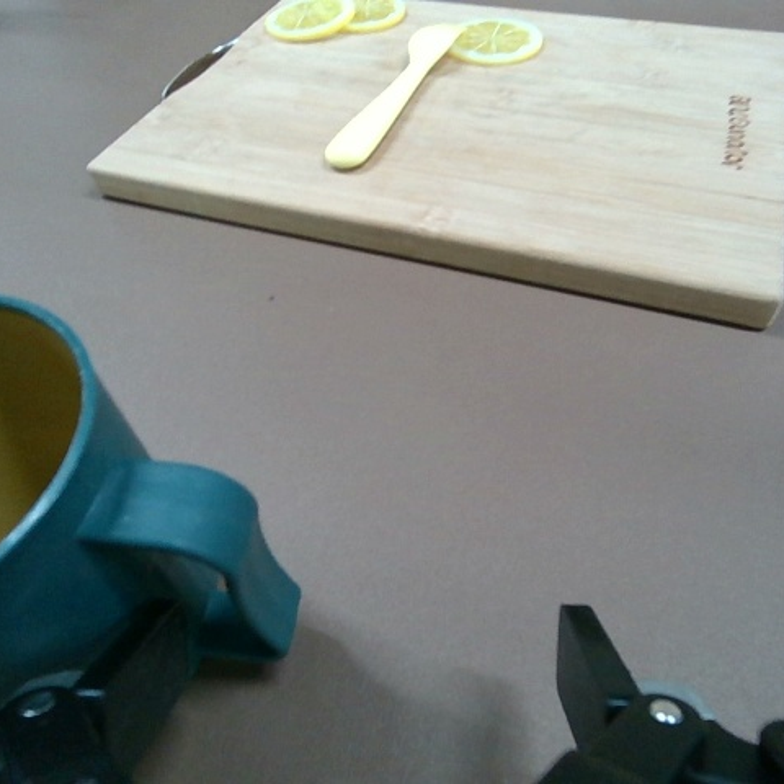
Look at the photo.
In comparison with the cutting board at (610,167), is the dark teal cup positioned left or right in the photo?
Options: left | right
left
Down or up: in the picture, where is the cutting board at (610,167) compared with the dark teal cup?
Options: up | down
up
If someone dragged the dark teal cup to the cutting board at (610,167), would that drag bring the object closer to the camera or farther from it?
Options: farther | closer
farther
